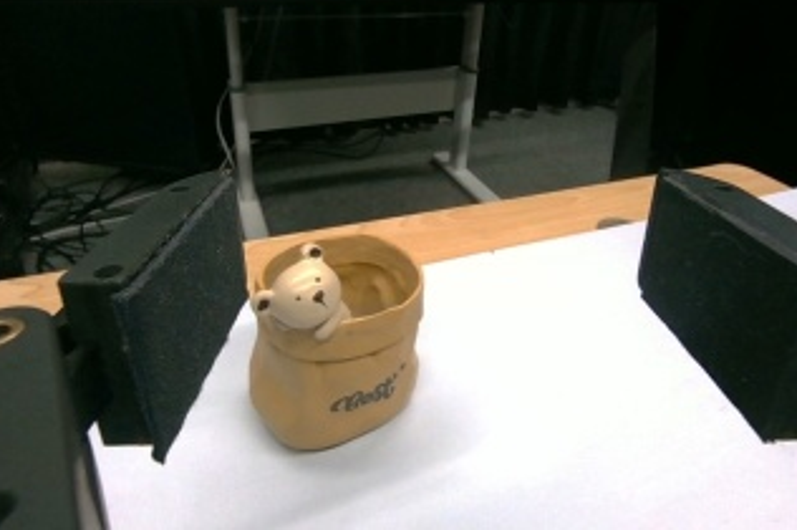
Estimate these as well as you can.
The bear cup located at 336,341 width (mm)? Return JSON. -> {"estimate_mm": 72}
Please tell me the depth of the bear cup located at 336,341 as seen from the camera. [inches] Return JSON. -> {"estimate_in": 9}
